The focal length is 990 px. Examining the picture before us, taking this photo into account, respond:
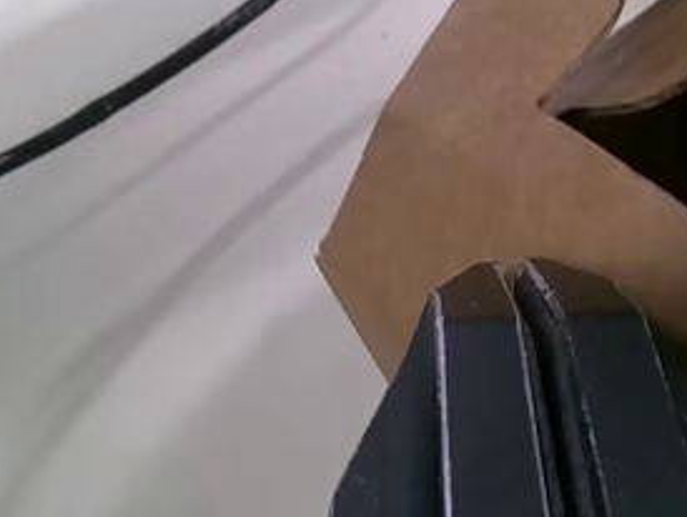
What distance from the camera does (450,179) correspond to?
0.399 ft

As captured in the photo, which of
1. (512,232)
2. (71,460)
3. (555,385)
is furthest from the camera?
(71,460)

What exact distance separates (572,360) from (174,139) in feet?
0.74

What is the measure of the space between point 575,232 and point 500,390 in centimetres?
3.7

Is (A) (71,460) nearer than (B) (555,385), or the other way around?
(B) (555,385)

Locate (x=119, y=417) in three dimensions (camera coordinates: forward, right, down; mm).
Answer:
(233, -52, 37)

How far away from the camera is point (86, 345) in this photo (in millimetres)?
252

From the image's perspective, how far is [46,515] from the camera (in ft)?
0.73

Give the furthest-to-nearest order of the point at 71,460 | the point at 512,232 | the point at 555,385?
the point at 71,460 > the point at 512,232 > the point at 555,385

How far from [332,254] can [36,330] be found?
146mm

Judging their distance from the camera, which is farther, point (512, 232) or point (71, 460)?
point (71, 460)

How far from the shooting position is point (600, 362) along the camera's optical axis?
7.6cm

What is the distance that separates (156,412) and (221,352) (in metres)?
0.02

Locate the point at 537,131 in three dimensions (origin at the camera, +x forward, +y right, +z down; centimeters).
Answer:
(11.2, 2.2, -1.5)

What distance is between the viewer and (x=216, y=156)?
0.28 m

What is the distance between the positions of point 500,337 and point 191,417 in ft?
0.52

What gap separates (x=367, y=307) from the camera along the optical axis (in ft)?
0.43

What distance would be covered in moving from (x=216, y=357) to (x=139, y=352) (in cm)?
2.2

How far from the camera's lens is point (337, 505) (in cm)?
6.6

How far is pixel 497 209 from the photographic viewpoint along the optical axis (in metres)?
0.11

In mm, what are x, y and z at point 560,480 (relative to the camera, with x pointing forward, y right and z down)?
(66, 15, 15)

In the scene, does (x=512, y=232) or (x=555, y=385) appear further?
(x=512, y=232)

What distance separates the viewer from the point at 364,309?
0.434ft
